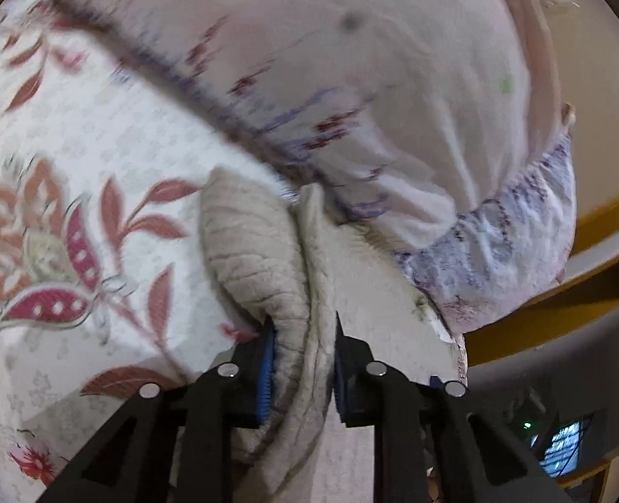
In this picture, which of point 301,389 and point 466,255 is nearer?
point 301,389

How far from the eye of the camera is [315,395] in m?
0.09

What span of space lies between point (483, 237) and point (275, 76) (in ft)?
1.19

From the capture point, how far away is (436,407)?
0.217ft

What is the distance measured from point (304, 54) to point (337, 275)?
0.537ft

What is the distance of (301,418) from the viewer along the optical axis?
8.8 centimetres

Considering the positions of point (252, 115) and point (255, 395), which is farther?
point (252, 115)

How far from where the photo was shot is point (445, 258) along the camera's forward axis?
361mm

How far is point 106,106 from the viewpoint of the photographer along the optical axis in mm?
100

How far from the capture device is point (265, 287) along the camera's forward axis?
4.63 inches

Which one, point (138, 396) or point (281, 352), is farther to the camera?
point (281, 352)

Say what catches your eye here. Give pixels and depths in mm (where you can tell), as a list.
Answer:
- pillow (369, 84): 138 mm
- sweater (258, 251): 124 mm
- floral bedsheet (70, 200)

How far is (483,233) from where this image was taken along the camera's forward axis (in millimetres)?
335

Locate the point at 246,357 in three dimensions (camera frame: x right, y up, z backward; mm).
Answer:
(-23, -39, -88)

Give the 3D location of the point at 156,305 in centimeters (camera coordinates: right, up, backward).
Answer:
(-6.7, -2.4, -10.0)

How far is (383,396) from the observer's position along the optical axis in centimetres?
6.7

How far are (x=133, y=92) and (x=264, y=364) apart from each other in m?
0.17

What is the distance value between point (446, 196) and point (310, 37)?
204 mm
